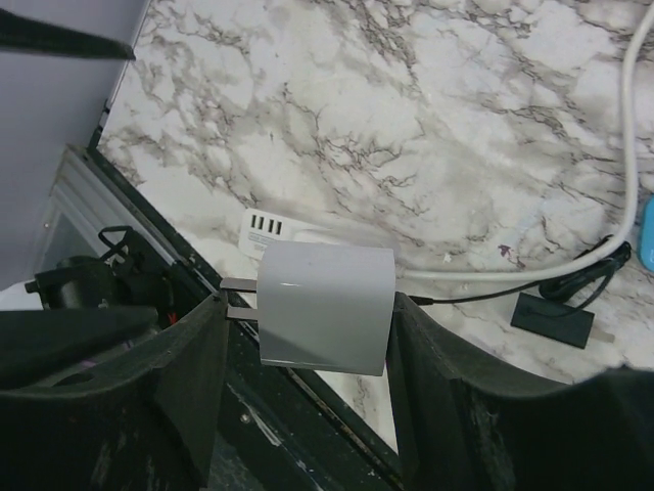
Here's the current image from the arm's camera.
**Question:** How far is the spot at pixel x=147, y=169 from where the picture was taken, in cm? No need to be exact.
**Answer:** 52 cm

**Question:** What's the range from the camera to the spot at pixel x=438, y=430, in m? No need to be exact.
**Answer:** 0.08 m

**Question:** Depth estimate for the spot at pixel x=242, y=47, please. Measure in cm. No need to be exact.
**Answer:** 43 cm

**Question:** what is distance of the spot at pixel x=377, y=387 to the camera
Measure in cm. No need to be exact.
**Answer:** 38 cm

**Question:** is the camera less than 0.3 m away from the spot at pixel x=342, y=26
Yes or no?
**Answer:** No

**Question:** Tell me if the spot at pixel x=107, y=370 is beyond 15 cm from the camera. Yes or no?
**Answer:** No

